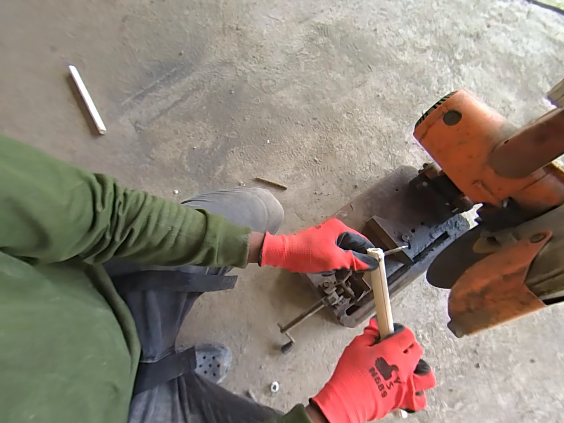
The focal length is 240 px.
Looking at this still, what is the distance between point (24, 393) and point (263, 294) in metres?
0.54

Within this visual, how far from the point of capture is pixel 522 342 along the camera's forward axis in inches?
25.94

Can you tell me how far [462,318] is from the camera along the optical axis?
0.30 metres

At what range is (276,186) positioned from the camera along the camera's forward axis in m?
0.78

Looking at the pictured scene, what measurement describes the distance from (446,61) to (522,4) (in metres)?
0.45

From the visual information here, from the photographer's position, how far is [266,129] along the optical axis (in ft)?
2.76

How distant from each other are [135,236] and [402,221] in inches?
25.20

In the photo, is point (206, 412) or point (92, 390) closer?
point (92, 390)

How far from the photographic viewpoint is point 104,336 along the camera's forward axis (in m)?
0.28

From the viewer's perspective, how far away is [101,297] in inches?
14.03

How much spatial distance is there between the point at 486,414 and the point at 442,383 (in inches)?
4.80

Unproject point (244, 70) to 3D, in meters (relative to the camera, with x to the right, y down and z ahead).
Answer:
(-0.140, -0.523, 0.901)

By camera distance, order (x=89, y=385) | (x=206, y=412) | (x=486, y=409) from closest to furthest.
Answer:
(x=89, y=385), (x=206, y=412), (x=486, y=409)

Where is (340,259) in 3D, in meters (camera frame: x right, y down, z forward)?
(0.078, 0.063, 0.323)

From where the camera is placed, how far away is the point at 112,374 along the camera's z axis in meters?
0.27

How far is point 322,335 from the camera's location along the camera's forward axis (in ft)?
2.20

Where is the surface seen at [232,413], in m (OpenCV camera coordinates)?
(-0.075, 0.306, 0.369)

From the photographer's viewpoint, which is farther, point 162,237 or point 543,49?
point 543,49

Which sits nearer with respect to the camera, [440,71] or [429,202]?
[429,202]

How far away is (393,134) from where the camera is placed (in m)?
0.82

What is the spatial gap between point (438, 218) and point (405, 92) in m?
0.52

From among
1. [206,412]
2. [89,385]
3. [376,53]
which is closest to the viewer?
[89,385]

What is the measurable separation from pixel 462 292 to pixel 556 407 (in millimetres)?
696
